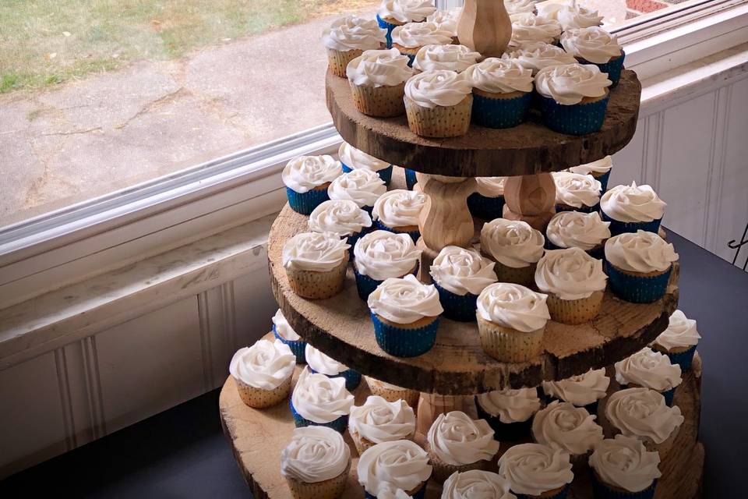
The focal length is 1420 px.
I'd like to know the distance between the blue cupcake liner near column 404, row 337 and the white frosting swirl near column 404, row 300. Use cm. Don't use digits. -> Four centimetres.
Compute the depth of the blue cupcake liner near column 404, row 337 in camera coordinates. Use cm. Don't use digits. -> One hundred thirty-three centimetres.
Which one is more in the foreground, pixel column 43, row 310 or the white frosting swirl near column 404, row 300? -> The white frosting swirl near column 404, row 300.
Estimate depth: pixel column 569, row 235. Use cm. Don't use digits. -> One hundred forty-seven centimetres.
Is the wood slice tier near column 458, row 339 set back farther from the camera than pixel column 84, row 65? -> No.
Work out how far the cupcake near column 405, row 316 is from the camera's viewpoint. Use cm. Don't use digits. -> One hundred thirty-two centimetres.
Give an estimate of the distance between the wood slice tier near column 458, row 339 and the cupcake near column 405, row 316. Use cm. Don't use digits. -> Nine centimetres.
